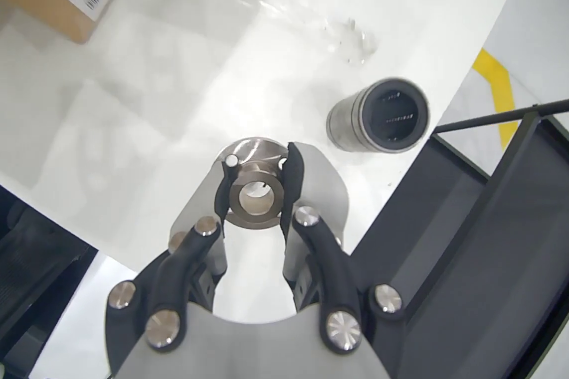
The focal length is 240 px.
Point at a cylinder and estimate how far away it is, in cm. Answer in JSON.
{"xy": [384, 117], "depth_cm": 18.3}
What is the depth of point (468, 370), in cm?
46.1
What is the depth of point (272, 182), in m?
0.125
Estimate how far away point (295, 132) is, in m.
0.224
